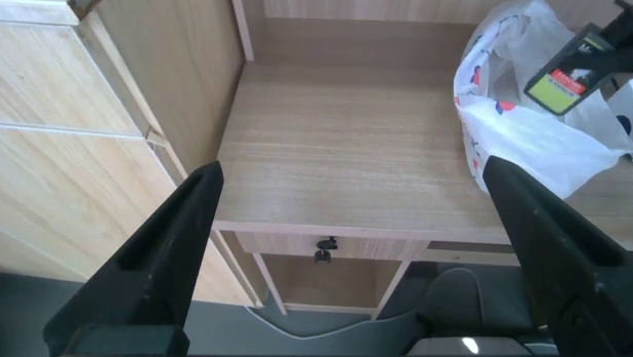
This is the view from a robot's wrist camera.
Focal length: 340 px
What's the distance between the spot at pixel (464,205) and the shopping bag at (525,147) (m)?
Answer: 0.105 m or so.
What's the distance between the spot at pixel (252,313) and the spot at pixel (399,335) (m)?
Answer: 0.458 m or so.
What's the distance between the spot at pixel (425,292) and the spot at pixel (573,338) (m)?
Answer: 1.101 m or so.
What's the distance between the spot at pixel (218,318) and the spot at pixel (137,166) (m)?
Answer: 0.776 m or so.
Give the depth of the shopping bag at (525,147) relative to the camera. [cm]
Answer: About 39.8 cm from the camera.
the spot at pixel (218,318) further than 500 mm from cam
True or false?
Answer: True
